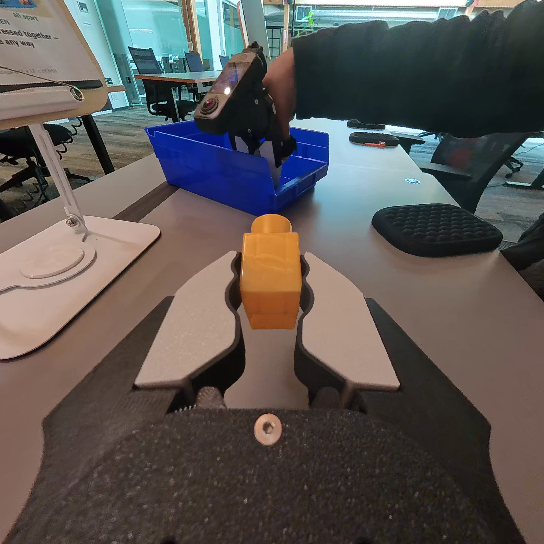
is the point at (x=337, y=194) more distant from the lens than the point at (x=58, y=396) yes
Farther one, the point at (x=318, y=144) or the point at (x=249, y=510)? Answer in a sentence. Of the two, the point at (x=318, y=144) and the point at (x=249, y=510), the farther is the point at (x=318, y=144).
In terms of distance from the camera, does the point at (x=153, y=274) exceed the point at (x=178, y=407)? yes
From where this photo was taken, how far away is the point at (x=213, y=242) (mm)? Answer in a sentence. The point at (x=213, y=242) is at a depth of 338 mm.
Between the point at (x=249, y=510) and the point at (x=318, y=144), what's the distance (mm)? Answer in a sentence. distance from the point at (x=249, y=510) to the point at (x=318, y=144) is roughly 529 mm
